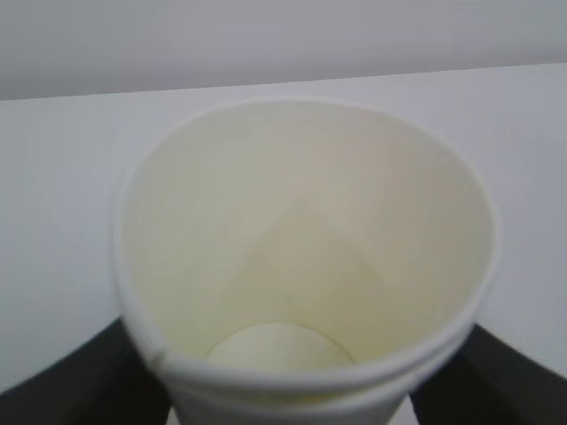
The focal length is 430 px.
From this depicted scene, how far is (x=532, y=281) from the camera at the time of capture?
0.582ft

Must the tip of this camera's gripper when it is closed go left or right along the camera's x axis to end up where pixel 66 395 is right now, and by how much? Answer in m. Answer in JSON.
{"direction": "left", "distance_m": 0.037}

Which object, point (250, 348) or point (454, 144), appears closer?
point (250, 348)

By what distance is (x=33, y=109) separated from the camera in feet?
0.873

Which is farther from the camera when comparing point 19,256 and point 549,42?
point 549,42

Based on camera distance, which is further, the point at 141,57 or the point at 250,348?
the point at 141,57

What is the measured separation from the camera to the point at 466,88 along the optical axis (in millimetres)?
331

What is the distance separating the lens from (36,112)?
0.264 meters

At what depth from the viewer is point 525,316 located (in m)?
0.163

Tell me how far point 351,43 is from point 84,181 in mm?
234

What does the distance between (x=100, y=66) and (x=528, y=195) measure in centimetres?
28.3

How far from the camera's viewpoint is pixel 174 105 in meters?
0.282

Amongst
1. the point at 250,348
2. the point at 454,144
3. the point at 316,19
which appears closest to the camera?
the point at 250,348

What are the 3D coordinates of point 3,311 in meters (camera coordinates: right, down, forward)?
(-0.096, 0.039, 0.152)

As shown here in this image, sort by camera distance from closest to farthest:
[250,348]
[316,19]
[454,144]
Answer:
1. [250,348]
2. [454,144]
3. [316,19]

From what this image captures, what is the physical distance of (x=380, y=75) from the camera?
1.118 feet

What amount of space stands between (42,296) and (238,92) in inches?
7.46

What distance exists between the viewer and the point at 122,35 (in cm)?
30.0

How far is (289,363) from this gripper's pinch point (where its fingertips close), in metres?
0.027

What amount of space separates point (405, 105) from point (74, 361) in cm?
27.0

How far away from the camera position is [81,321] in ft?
0.493

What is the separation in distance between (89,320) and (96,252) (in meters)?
0.033

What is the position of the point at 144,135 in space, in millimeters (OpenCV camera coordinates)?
(-79, -35, 249)

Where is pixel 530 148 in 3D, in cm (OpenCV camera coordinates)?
(14.8, -3.0, 26.4)

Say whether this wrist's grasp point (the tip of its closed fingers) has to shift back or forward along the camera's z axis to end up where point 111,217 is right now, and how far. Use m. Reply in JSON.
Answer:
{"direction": "forward", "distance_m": 0.072}

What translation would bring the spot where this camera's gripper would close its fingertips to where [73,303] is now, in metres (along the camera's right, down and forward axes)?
(-0.077, 0.006, 0.036)

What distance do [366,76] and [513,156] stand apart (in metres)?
0.156
